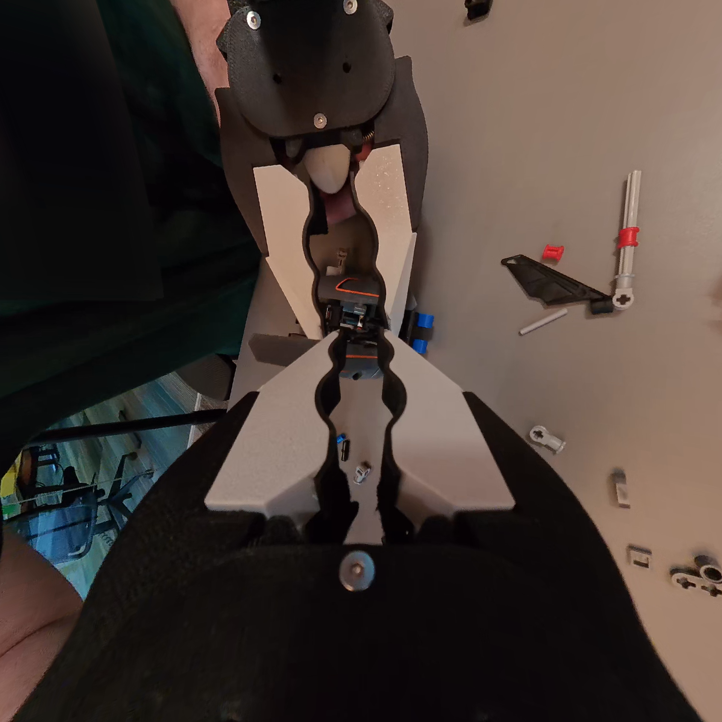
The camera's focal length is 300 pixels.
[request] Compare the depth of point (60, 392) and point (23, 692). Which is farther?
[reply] Point (60, 392)
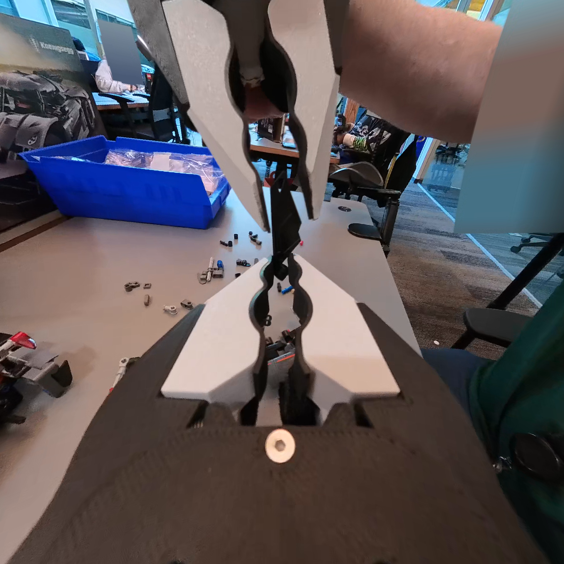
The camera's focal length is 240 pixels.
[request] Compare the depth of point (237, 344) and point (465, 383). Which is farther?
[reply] Point (465, 383)
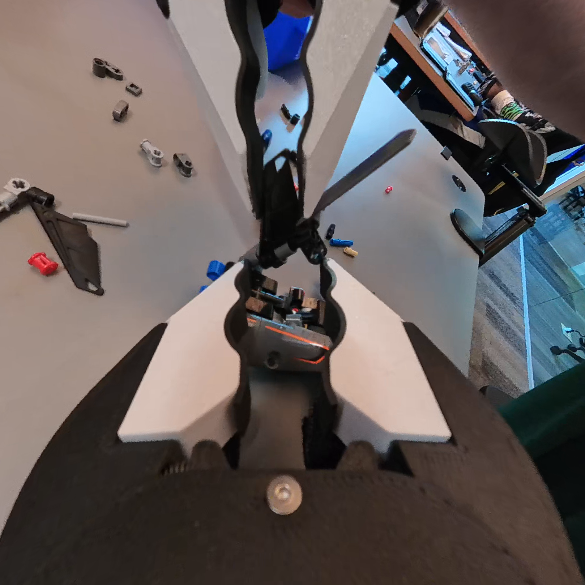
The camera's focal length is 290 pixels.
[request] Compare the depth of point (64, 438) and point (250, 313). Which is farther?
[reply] Point (250, 313)
